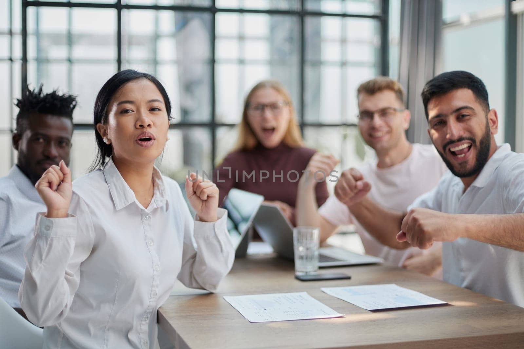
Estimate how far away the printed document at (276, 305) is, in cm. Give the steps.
Opposite edges: (223, 296), (343, 315)
True size ~ 29.7 cm
Size in the image = sqrt((343 - 223)**2 + (315 - 296)**2) = 121 px
Focal length ~ 1160 px
Distance = focal length * true size / size in the image = 1160 * 29.7 / 121 = 284.7 cm
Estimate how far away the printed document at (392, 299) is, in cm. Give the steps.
Opposite edges: (321, 289), (447, 303)
True size ~ 32.0 cm
Size in the image = sqrt((447 - 321)**2 + (303 - 289)**2) = 127 px
Distance = focal length * true size / size in the image = 1160 * 32.0 / 127 = 292.3 cm
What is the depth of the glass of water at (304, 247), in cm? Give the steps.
Opposite edges: (305, 226), (305, 274)
True size ~ 13.3 cm
Size in the image = 274 - 226 = 48 px
Distance = focal length * true size / size in the image = 1160 * 13.3 / 48 = 321.4 cm
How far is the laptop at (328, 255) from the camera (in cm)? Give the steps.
Opposite edges: (262, 203), (380, 263)
True size ~ 39.0 cm
Size in the image = sqrt((380 - 262)**2 + (263 - 203)**2) = 132 px
Distance = focal length * true size / size in the image = 1160 * 39.0 / 132 = 342.7 cm
